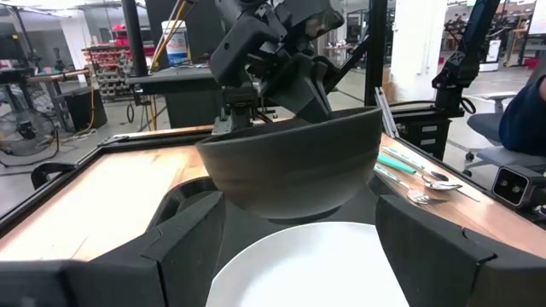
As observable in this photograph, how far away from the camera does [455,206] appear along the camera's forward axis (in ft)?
1.323

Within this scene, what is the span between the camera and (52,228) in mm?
419

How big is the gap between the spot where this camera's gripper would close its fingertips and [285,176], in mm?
41

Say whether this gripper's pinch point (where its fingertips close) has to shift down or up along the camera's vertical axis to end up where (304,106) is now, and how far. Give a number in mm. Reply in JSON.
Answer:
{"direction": "up", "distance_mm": 70}

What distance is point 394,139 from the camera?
67.6 centimetres

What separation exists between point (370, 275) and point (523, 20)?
497.5 centimetres

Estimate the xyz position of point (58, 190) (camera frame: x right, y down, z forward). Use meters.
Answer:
(-0.420, 0.068, 0.529)

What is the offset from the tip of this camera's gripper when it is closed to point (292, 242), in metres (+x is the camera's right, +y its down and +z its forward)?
(0.009, 0.082, 0.210)

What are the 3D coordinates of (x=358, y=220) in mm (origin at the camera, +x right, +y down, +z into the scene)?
(117, 91, 386)

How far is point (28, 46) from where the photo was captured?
324.9cm

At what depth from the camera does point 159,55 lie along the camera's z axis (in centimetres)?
119.6

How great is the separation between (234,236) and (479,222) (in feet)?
1.090

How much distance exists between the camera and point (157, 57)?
1194mm

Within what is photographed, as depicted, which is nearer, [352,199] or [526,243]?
[526,243]

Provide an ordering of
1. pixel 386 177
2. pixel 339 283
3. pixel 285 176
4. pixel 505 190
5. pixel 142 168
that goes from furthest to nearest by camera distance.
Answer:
pixel 142 168
pixel 386 177
pixel 505 190
pixel 339 283
pixel 285 176

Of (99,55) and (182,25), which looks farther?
(99,55)

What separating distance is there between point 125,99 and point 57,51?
0.957m

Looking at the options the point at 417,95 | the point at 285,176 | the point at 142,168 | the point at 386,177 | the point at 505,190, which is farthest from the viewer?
the point at 417,95

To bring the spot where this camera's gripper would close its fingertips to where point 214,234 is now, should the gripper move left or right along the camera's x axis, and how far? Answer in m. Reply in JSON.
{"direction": "left", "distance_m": 0.030}

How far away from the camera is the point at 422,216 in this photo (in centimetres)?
8.2

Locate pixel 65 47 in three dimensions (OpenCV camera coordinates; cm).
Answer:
(-289.9, -149.4, 376.7)

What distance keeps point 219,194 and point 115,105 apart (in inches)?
185.08

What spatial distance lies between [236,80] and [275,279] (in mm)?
205

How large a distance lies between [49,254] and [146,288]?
0.429 m

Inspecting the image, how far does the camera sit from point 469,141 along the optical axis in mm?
2368

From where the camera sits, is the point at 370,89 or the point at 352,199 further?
the point at 370,89

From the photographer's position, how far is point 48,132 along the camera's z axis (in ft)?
10.375
